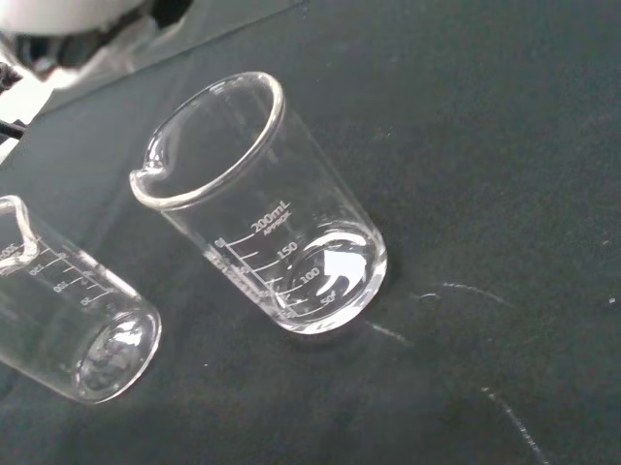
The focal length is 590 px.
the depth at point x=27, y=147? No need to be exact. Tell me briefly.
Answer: Around 0.62 meters.
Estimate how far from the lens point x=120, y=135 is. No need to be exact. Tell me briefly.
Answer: About 0.51 meters from the camera.
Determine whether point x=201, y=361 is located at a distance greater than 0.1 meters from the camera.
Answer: Yes
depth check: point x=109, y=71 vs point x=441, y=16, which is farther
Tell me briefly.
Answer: That's point x=109, y=71.
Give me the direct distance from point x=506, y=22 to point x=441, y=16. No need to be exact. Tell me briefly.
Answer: Best guess: 0.05 meters.
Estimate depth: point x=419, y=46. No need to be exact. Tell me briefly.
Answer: 0.36 meters.
